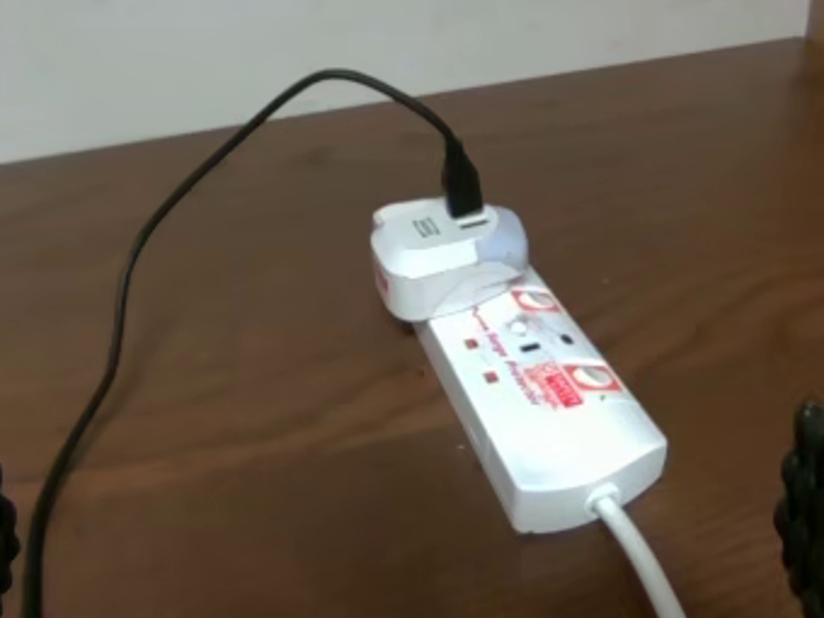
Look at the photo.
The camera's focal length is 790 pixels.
Is the gap between the fingertips and the power strip at (565, 437) smaller than 510 millimeters?
Yes.
